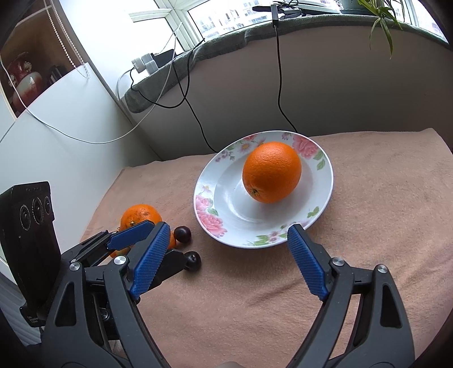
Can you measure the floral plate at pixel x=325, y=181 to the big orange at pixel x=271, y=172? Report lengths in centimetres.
about 7 cm
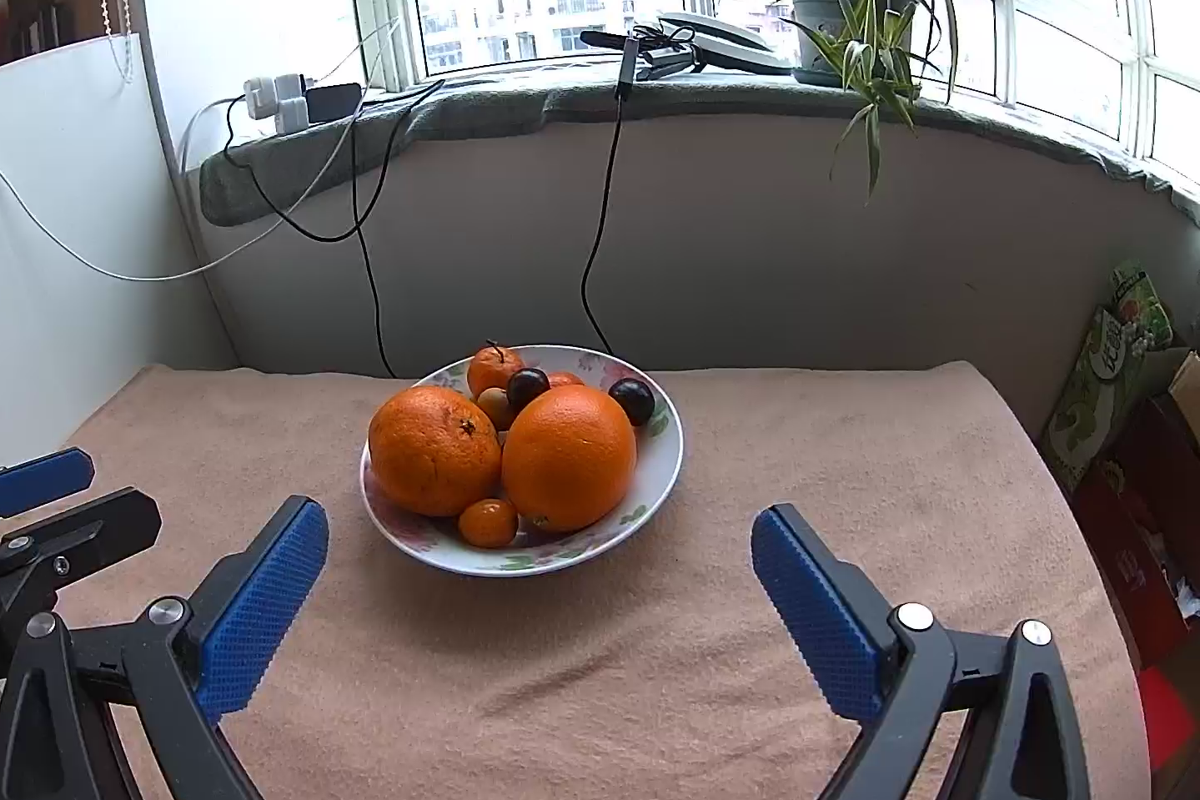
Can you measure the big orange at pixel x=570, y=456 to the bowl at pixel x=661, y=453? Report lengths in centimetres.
about 6 cm
